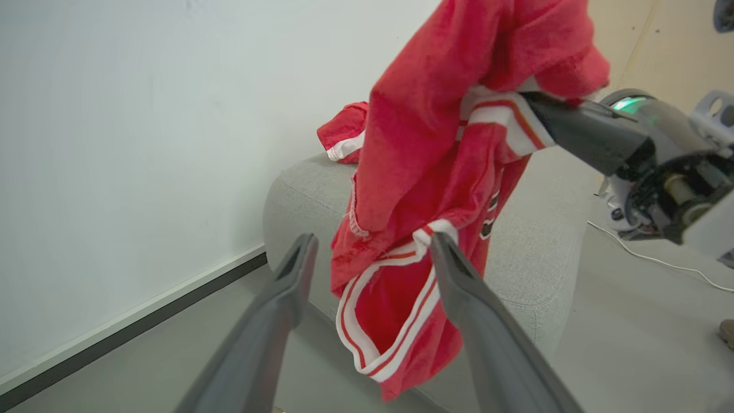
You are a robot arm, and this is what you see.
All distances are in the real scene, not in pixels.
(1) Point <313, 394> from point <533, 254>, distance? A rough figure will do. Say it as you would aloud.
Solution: Four hundred sixty-seven millimetres
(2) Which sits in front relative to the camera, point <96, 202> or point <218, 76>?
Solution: Point <96, 202>
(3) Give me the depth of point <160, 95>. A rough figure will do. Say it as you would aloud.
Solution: Four hundred sixty-six millimetres
